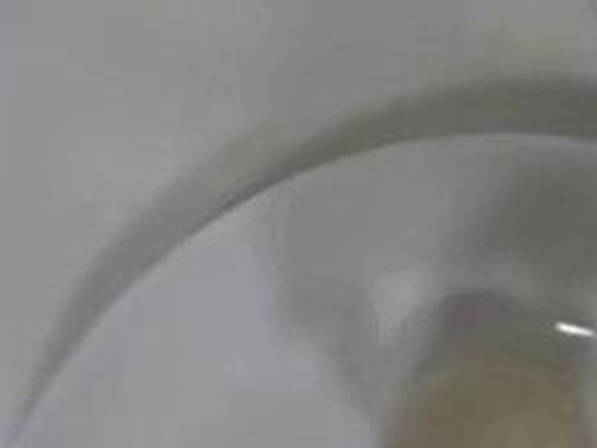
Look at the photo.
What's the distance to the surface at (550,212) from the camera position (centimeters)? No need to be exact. The camera is 22 cm from the surface at (550,212).
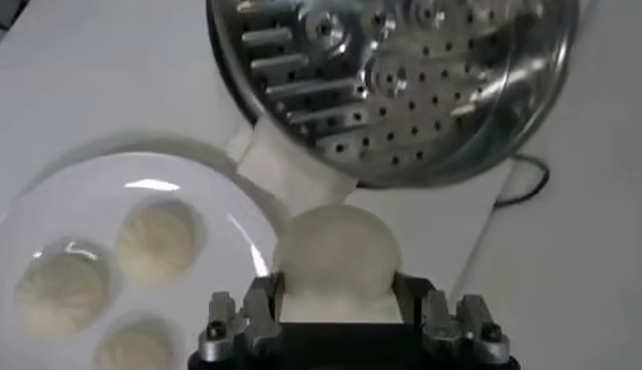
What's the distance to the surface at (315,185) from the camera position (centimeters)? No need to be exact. The camera is 31 cm from the surface at (315,185).
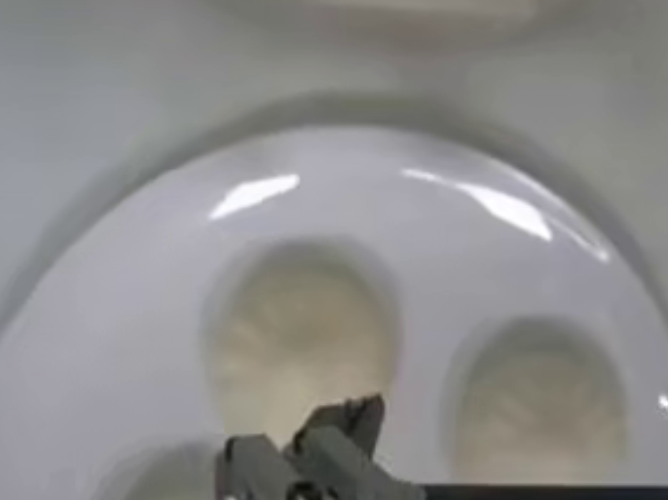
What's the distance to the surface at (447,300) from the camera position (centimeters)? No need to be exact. The camera is 36 cm from the surface at (447,300).
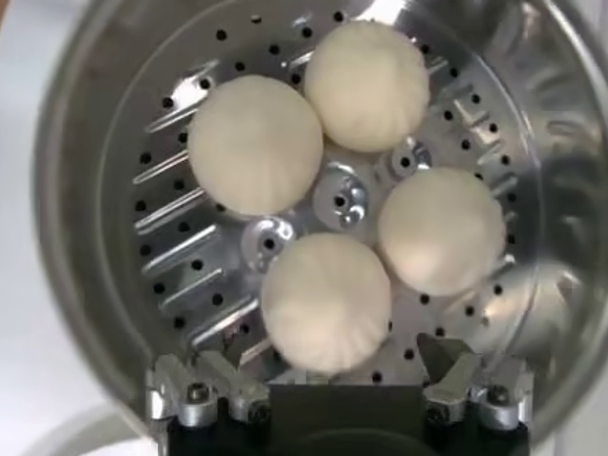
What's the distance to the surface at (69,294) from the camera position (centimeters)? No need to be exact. The camera is 18 cm from the surface at (69,294).
